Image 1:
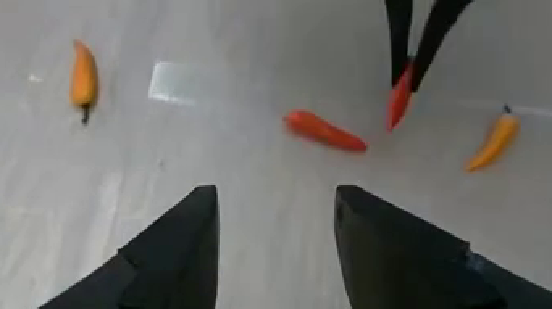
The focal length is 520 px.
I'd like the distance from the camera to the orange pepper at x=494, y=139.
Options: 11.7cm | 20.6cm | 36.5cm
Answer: 36.5cm
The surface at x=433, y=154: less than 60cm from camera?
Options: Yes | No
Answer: Yes
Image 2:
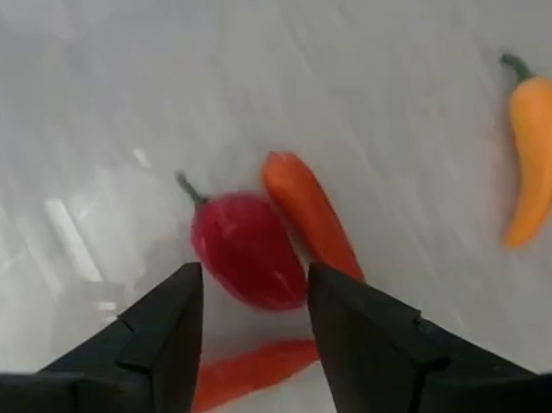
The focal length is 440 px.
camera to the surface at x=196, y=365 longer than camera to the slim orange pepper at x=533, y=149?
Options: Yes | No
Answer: No
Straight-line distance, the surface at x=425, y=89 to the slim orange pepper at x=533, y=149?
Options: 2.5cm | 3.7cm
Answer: 3.7cm
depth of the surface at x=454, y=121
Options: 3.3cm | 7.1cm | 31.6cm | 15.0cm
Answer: 15.0cm
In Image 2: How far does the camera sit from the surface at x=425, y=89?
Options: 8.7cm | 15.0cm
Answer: 15.0cm
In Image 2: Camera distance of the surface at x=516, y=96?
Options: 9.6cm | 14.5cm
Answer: 14.5cm
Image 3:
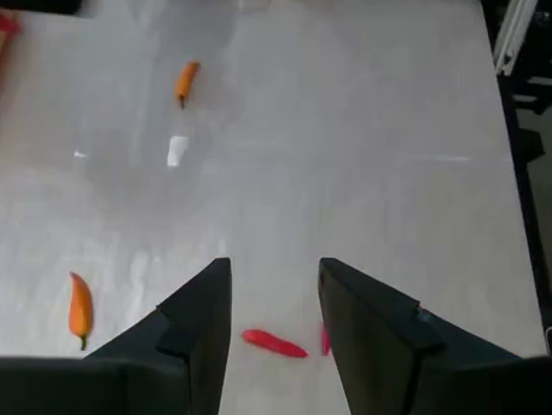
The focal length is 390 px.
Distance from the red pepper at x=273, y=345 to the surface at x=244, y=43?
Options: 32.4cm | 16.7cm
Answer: 32.4cm
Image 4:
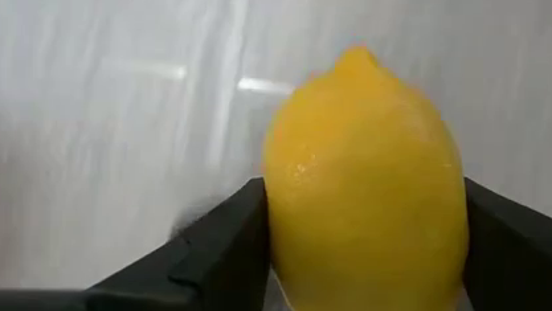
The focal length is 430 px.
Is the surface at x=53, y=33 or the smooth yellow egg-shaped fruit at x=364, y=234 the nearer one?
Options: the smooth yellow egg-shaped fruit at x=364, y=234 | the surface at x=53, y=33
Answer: the smooth yellow egg-shaped fruit at x=364, y=234
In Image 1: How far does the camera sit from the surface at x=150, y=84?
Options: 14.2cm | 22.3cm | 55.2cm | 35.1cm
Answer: 35.1cm
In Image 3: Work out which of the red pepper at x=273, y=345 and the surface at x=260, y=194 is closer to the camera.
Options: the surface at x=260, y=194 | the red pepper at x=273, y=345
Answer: the red pepper at x=273, y=345
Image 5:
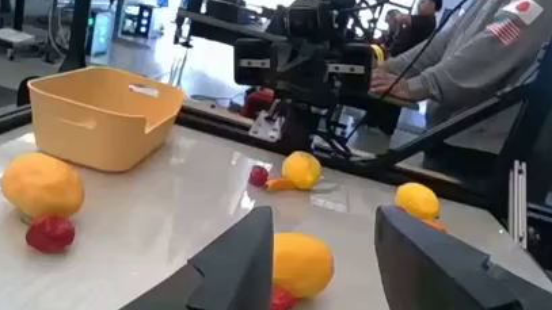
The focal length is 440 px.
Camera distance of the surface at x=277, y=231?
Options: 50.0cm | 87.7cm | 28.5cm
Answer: 50.0cm
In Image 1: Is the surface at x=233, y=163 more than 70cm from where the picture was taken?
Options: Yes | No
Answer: No
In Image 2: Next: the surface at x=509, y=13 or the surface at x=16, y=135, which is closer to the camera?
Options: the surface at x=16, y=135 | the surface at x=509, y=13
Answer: the surface at x=16, y=135
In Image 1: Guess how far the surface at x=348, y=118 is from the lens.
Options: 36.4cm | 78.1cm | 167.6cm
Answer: 36.4cm
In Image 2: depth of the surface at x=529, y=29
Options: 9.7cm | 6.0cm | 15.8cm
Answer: 15.8cm
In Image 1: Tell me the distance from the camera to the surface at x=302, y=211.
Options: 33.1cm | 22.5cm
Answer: 33.1cm
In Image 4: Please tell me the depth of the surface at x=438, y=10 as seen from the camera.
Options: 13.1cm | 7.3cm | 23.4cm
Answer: 23.4cm
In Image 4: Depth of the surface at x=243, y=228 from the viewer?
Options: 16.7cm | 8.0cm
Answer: 8.0cm
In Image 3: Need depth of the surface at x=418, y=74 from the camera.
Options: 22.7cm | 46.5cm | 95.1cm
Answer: 46.5cm
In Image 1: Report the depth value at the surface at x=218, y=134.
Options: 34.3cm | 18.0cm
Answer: 34.3cm
